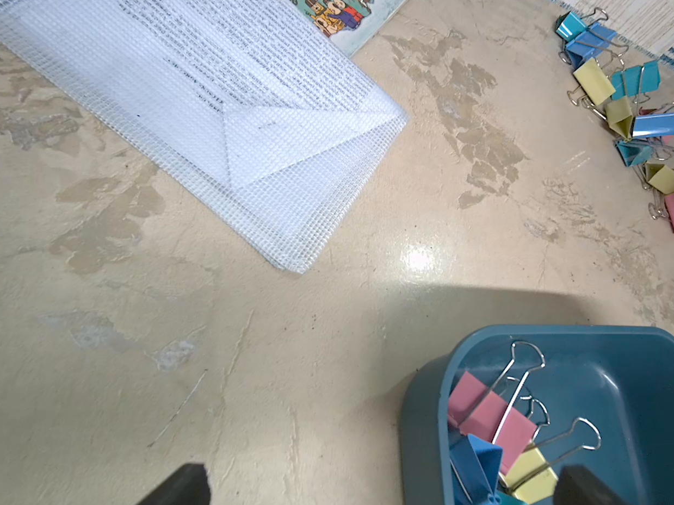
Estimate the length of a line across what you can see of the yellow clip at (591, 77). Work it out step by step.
Actual size ≈ 5.1 cm
Edge pixels: (582, 64), (606, 99)
Size in pixels = sqrt((606 - 582)^2 + (99 - 64)^2) = 42 px
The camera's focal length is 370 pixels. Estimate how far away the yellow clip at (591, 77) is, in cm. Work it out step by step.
Distance from the camera = focal length * actual size / size in pixels = 370 * 5.1 / 42 = 44.9 cm
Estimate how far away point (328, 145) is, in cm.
26.0
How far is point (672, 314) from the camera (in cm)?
40.6
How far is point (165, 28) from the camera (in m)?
0.233
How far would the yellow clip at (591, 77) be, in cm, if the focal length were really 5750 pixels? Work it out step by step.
Distance from the camera = focal length * actual size / size in pixels = 5750 * 5.1 / 42 = 698.2 cm
